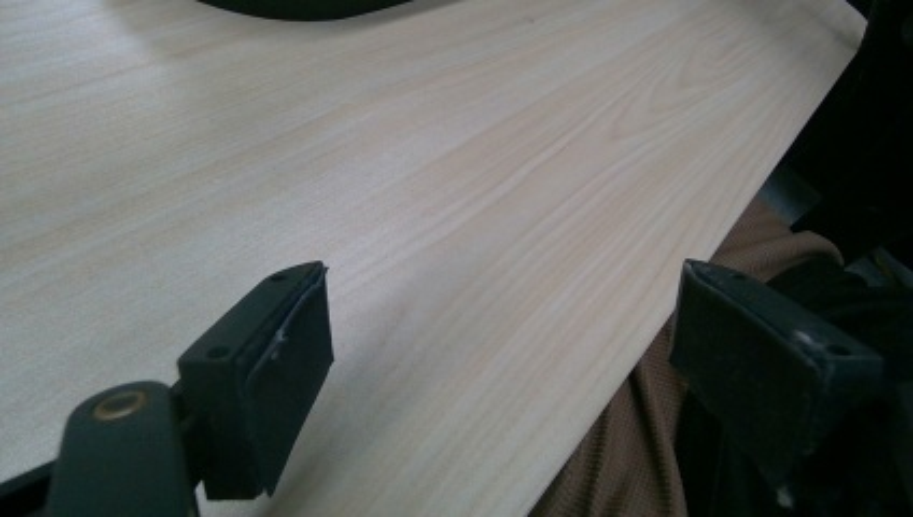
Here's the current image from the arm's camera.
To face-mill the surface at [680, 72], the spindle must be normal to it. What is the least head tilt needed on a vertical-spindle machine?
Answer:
approx. 0°
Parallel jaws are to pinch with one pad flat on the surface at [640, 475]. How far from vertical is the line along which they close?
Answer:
approx. 12°
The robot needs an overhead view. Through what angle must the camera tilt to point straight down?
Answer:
approx. 33°
